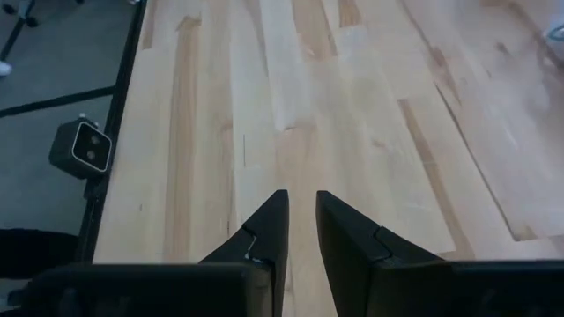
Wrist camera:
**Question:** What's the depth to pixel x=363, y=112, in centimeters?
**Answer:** 29.9 centimeters

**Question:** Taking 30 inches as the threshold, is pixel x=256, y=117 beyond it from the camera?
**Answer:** no

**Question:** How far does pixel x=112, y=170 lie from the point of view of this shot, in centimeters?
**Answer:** 31.3 centimeters

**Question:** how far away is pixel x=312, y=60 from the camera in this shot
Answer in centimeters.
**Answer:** 34.6 centimeters

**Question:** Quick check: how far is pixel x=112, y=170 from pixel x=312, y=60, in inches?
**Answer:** 10.3 inches

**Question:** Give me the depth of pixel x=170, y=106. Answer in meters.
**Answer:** 0.346 meters

